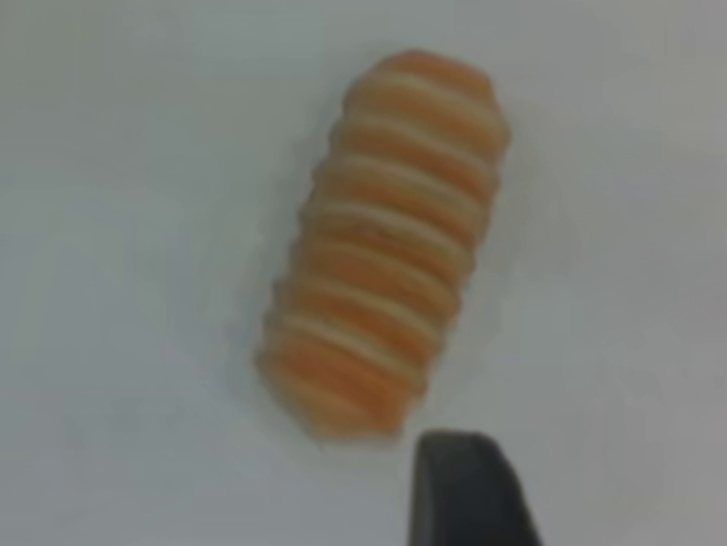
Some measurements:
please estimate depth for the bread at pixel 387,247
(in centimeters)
about 41.9 cm
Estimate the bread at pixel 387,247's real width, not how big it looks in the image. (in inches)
about 2.5 in
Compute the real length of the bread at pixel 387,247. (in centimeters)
about 14.6 cm
